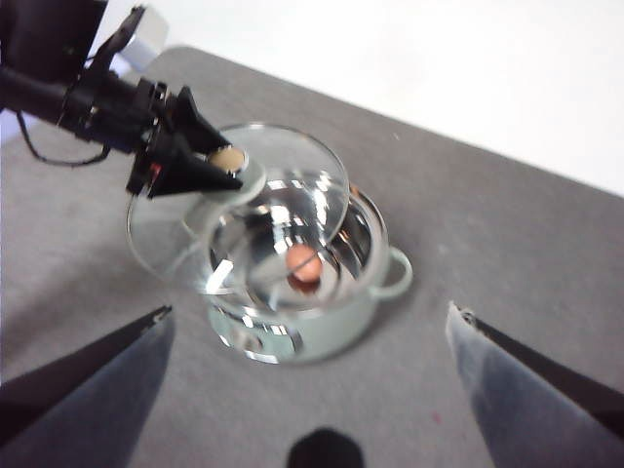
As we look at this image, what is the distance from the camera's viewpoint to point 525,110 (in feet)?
2.498

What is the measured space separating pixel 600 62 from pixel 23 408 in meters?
0.783

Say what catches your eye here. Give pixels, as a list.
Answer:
- egg [303, 264]

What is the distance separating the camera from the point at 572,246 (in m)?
0.693

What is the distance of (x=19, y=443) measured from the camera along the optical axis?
0.221 ft

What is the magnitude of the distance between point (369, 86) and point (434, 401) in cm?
62.4

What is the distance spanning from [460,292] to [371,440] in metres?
0.248

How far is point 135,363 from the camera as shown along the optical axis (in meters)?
0.102

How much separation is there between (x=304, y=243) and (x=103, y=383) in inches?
20.75

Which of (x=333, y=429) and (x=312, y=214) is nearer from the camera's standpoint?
(x=333, y=429)

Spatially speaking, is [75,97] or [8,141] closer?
[75,97]

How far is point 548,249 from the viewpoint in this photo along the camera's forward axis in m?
0.689

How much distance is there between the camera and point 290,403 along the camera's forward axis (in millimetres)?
542

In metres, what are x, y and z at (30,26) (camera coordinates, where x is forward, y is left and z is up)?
(0.316, 0.208, 0.149)

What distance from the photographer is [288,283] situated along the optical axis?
24.50 inches

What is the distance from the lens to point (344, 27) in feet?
2.761

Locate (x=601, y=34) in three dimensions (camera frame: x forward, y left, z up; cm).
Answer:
(61.7, -39.5, 27.9)

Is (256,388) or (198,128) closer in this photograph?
(198,128)
